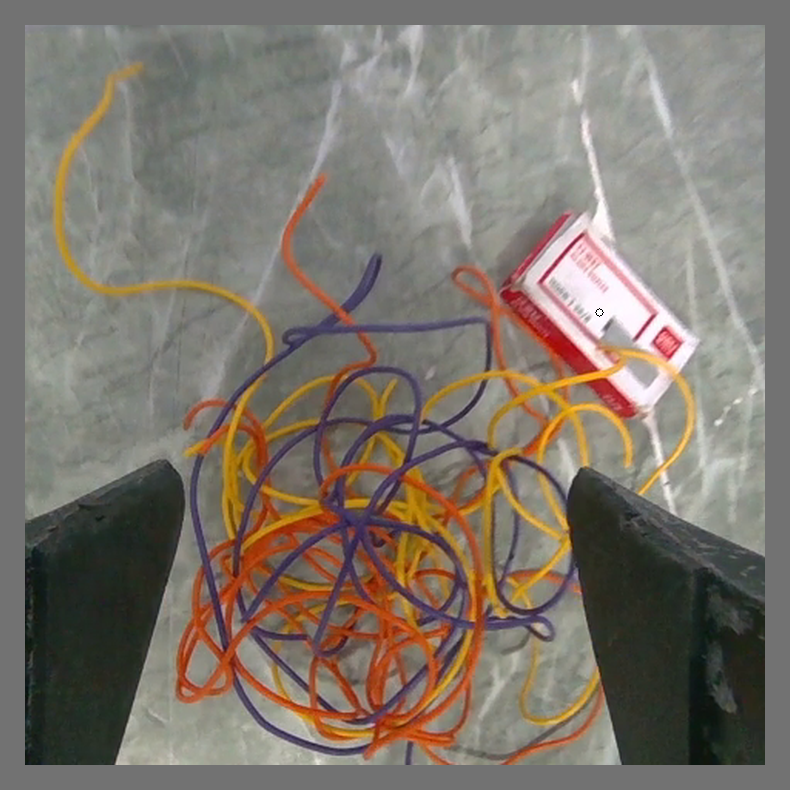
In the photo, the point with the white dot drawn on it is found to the right of the gripper.
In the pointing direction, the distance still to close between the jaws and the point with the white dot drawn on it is 0.09m.
